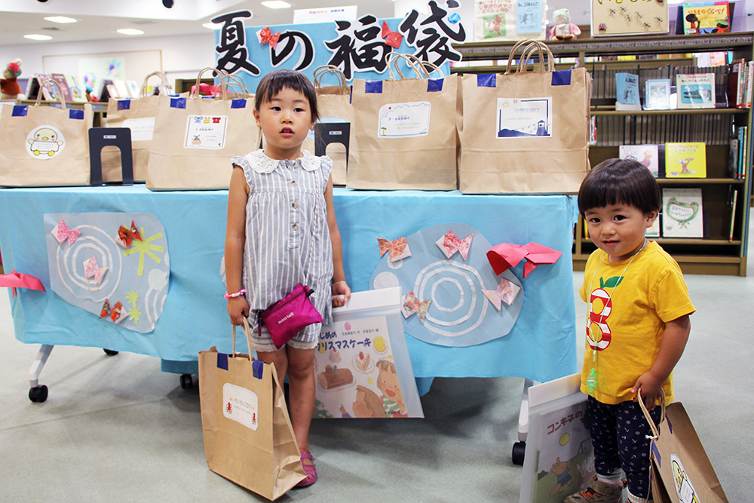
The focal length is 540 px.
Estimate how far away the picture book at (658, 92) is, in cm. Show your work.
Edge pixels: (657, 79), (657, 109)
Actual size ≈ 21.3 cm
Size in the image = 109 - 79 = 30 px
Depth = focal length * actual size / size in the image = 540 * 21.3 / 30 = 383.4 cm
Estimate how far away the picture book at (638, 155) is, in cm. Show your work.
Edge pixels: (619, 157), (658, 157)
Actual size ≈ 28.0 cm
Size in the image = 658 - 619 = 39 px
Depth = focal length * actual size / size in the image = 540 * 28.0 / 39 = 387.7 cm
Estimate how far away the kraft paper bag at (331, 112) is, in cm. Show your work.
Edge pixels: (344, 76), (333, 183)
Actual size ≈ 35.9 cm
Size in the image = sqrt((344 - 333)^2 + (183 - 76)^2) = 108 px
Depth = focal length * actual size / size in the image = 540 * 35.9 / 108 = 179.5 cm
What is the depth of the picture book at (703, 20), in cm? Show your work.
Edge pixels: (683, 19), (730, 16)
Actual size ≈ 33.3 cm
Size in the image = sqrt((730 - 683)^2 + (19 - 16)^2) = 47 px
Depth = focal length * actual size / size in the image = 540 * 33.3 / 47 = 382.6 cm
